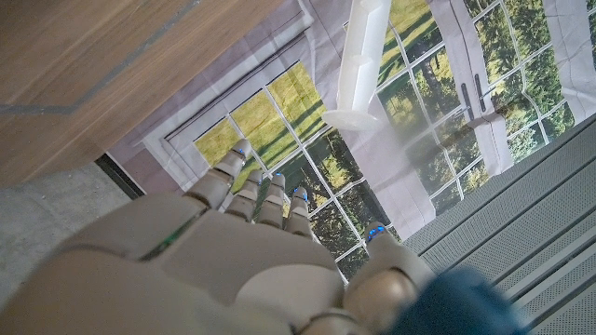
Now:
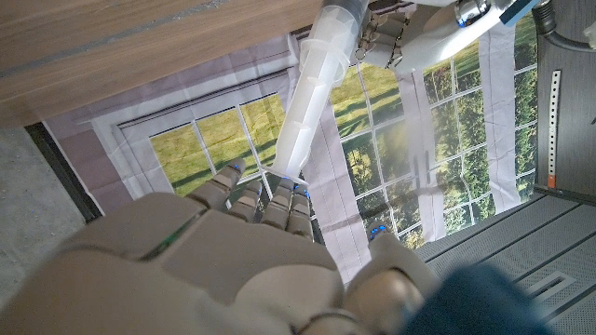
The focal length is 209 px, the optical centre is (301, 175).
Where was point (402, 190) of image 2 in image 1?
[454, 126]
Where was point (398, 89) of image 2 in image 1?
[430, 13]
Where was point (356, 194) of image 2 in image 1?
[403, 145]
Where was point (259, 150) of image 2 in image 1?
[294, 125]
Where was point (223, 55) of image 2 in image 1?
[239, 38]
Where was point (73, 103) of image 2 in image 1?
[125, 128]
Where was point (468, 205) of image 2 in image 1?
[538, 123]
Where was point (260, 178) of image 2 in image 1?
[301, 153]
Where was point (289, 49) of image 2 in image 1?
[301, 9]
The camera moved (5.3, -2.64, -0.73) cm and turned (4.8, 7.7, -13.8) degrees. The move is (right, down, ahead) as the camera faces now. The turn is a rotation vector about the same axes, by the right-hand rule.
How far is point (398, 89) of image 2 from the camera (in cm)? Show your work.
In image 1: (430, 13)
Lens distortion: small, but non-square pixels can throw off triangulation
Depth ≈ 67.8 cm
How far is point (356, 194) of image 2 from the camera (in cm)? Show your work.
In image 1: (403, 145)
Lens distortion: small
With the camera's turn undone = (403, 145) rotated by (-4.8, -7.7, 13.8) degrees = (372, 184)
Disparity in x = 372 - 356 = 16 px
Pixels from centre = 372 - 301 = 71 px
Depth = (focal length · move right - pixels from centre · move ahead) / disparity = (209 · 5.3 - 71 · (-0.73)) / 16 = (1107.7 - (-51.83)) / 16 = 1159.53 / 16 = 72.5 cm
